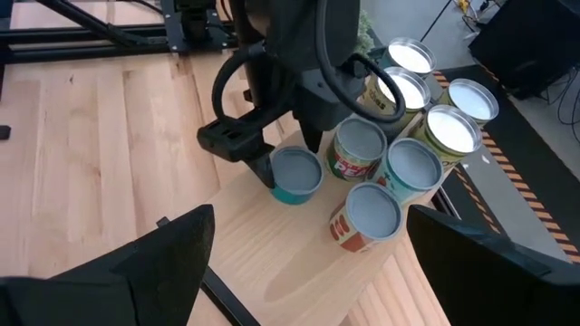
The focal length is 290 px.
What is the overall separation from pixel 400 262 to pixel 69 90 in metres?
0.683

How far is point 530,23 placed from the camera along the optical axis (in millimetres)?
1906

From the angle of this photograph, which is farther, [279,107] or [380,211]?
[380,211]

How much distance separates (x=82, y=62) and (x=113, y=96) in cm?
11.2

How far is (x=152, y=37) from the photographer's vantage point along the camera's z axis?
0.636 meters

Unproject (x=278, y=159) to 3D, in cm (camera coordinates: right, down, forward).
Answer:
(-1.1, -0.7, 35.5)

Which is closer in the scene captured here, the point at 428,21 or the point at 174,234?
the point at 174,234

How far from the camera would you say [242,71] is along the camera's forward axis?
65.4 cm

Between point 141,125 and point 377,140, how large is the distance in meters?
0.423

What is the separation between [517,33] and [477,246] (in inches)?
103.00

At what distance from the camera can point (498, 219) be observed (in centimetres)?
160.6

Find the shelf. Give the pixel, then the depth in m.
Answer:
[299,244], 0.334 m

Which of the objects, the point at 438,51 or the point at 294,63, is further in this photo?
the point at 438,51

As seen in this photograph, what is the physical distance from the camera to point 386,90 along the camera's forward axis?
0.343 m

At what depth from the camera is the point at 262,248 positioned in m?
0.324

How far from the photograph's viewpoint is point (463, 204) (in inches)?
63.44

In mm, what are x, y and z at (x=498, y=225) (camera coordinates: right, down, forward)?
(1157, 327, 1587)

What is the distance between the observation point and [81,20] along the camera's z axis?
53.0cm
